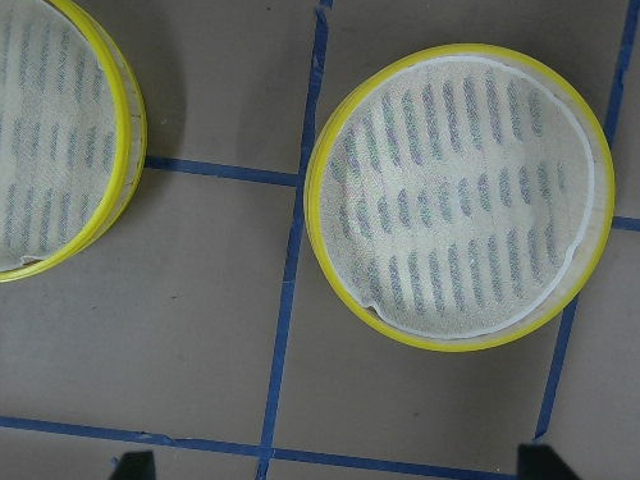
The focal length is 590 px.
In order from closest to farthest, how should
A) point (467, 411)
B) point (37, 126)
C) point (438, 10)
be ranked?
point (37, 126)
point (438, 10)
point (467, 411)

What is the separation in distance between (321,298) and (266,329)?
0.05m

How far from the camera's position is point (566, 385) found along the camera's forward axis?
0.53m

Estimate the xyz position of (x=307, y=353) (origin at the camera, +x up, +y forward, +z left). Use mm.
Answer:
(-98, 509, 11)

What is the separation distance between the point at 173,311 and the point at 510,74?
32.6 centimetres

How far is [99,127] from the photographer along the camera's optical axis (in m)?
0.44

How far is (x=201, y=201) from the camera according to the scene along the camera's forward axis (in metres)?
0.48

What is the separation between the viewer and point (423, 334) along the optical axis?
1.547 feet

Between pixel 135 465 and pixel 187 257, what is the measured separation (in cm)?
36.2

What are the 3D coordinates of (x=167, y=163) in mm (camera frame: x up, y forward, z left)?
(62, 474, 124)

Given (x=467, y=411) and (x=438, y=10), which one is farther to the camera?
(x=467, y=411)

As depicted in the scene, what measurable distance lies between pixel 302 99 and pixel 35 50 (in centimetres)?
20.3

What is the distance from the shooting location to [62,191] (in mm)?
447

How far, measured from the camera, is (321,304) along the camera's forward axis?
0.50 metres

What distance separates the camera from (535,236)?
1.561ft

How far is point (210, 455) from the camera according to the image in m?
0.52

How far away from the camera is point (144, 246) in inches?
19.05

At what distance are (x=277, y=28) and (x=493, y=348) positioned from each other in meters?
0.32

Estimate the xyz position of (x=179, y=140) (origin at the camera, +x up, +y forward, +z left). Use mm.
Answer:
(80, 471, 113)

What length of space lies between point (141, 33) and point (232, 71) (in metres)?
0.07

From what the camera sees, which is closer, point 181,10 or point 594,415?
point 181,10

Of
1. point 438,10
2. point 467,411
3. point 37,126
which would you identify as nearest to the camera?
point 37,126
